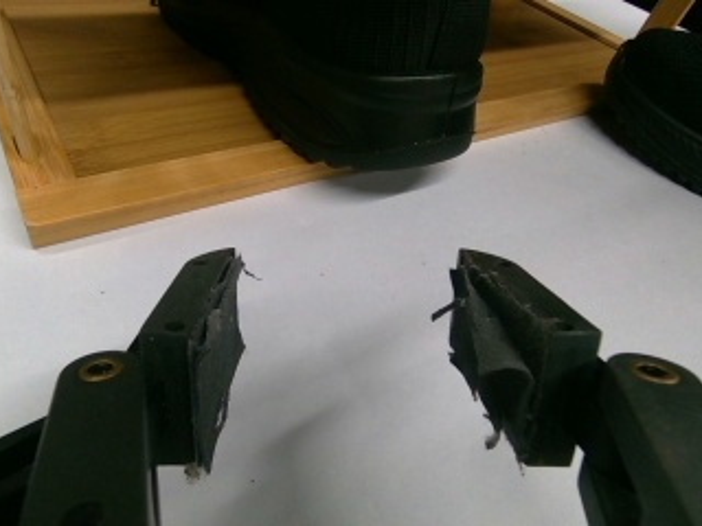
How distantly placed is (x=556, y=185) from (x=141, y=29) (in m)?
0.241

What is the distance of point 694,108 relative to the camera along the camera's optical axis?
0.888 ft

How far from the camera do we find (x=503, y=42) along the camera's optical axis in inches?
14.51

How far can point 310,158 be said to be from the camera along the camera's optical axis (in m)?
0.199

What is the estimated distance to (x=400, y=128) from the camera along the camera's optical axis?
0.180 metres

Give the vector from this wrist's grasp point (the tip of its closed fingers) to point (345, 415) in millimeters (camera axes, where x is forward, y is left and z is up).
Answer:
(23, 1, -36)

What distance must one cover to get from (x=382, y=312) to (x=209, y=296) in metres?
0.095

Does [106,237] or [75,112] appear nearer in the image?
[106,237]

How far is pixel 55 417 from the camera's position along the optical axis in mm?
56

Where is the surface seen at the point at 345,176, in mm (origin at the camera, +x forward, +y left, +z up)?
(215, 3, 39)

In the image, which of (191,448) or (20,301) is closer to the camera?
(191,448)

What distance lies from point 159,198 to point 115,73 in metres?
0.101

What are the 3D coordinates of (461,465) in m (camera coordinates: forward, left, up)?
(0.136, -0.031, -0.057)

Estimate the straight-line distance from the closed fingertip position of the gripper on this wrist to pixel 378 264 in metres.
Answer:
0.069

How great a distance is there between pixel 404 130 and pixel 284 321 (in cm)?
8.5

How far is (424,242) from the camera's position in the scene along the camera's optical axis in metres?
0.197

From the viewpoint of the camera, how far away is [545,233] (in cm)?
22.1

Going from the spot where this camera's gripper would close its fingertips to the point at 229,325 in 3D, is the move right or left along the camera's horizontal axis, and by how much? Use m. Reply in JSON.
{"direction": "left", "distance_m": 0.021}

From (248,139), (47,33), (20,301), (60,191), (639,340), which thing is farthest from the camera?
(47,33)

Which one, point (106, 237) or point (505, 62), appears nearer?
point (106, 237)

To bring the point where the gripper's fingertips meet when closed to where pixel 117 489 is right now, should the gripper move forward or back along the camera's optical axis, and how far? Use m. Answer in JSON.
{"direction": "back", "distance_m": 0.067}

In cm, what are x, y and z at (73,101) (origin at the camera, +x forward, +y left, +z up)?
(19.9, 12.2, 7.1)

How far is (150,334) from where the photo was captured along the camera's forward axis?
0.067m

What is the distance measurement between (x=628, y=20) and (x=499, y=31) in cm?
21.0

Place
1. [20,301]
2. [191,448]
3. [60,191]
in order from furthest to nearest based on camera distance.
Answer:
[60,191]
[20,301]
[191,448]

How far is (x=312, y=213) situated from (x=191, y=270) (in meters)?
0.110

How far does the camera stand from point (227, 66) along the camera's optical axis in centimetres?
24.9
